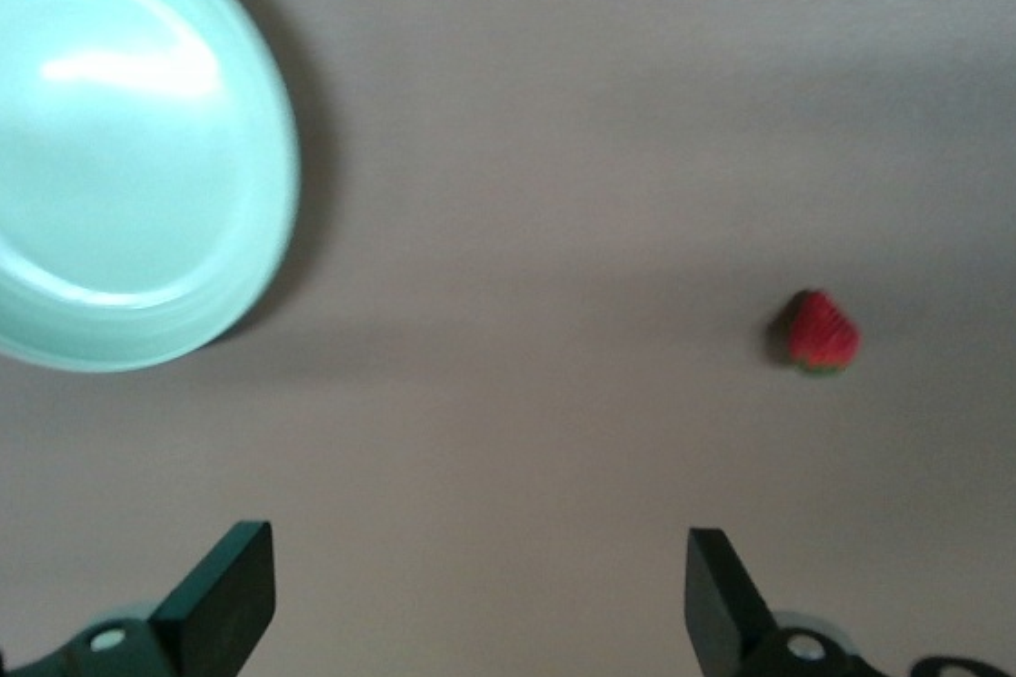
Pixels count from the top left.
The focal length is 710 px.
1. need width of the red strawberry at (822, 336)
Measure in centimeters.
3.1
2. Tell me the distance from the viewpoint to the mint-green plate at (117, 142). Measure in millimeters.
308
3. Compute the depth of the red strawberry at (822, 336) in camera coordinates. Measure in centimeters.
31.4
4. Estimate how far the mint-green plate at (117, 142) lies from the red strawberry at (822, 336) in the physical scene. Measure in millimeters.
325
